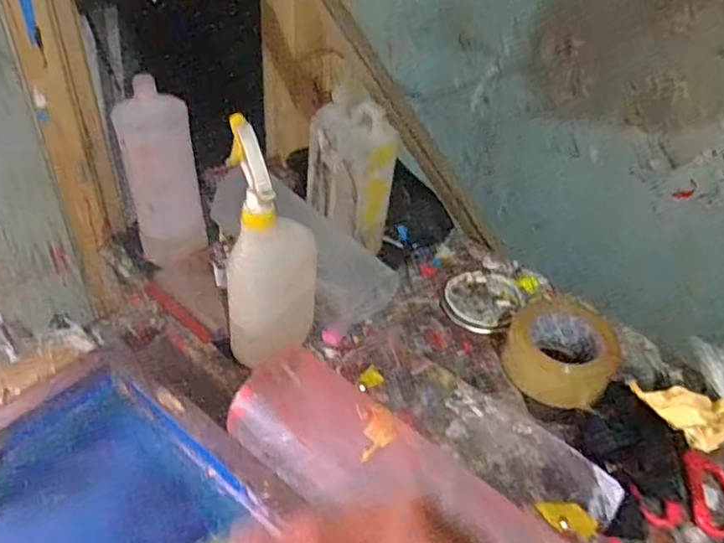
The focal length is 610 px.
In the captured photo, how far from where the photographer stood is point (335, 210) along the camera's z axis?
2.500 ft

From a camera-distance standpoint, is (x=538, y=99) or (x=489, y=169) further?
(x=489, y=169)

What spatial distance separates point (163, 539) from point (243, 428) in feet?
0.386

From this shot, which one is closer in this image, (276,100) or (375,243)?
(375,243)

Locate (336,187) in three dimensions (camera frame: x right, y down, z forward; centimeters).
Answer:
(-3.2, -10.3, 75.0)

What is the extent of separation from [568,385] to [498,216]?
2.007 ft

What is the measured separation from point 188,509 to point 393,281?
357 millimetres

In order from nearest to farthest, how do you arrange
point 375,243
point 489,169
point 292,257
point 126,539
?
point 126,539 < point 292,257 < point 375,243 < point 489,169

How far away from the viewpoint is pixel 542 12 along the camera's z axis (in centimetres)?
97.8

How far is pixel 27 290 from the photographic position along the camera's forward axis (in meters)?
0.763

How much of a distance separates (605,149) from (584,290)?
0.918 ft

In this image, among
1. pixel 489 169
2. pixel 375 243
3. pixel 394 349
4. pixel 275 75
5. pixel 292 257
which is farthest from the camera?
pixel 489 169

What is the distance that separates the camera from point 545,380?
667mm

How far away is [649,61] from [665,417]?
539mm

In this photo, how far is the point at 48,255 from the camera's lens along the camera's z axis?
2.507 ft

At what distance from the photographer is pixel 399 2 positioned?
1117 mm

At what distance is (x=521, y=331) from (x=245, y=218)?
13.09 inches

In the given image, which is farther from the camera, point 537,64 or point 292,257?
point 537,64

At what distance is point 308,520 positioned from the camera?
0.538 m

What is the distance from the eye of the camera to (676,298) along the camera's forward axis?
1077 mm

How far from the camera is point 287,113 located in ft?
3.425

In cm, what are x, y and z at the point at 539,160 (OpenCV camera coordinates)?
(31.8, -20.0, 111.7)

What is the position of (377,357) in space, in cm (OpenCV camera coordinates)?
(1.7, 9.8, 70.4)
